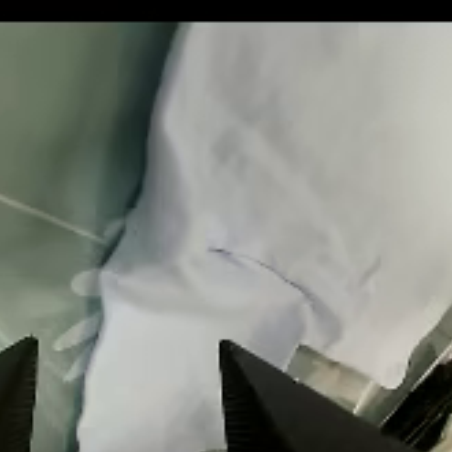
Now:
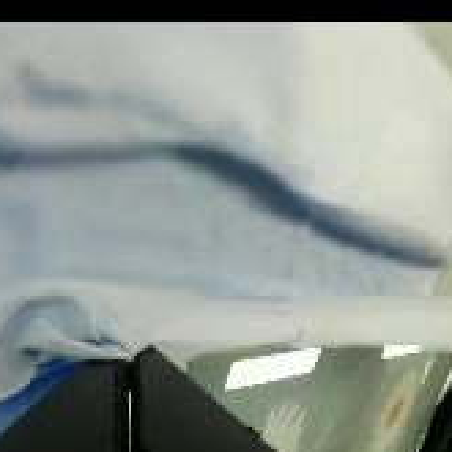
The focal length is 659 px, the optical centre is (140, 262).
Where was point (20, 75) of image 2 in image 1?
out of view
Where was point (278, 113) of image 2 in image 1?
out of view
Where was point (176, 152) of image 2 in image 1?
out of view
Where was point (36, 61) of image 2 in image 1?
out of view
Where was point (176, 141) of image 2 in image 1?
out of view
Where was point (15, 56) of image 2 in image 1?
out of view
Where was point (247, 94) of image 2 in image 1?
out of view
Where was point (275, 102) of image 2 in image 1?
out of view
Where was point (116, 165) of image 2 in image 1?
out of view
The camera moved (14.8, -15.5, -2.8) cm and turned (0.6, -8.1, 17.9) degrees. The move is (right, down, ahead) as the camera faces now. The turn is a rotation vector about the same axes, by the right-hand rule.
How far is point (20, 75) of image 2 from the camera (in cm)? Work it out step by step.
Match in image 1: out of view, so can't triangulate
Estimated depth ≈ 23.4 cm
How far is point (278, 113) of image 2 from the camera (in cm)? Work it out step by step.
Match in image 1: out of view, so can't triangulate
Estimated depth ≈ 35.0 cm
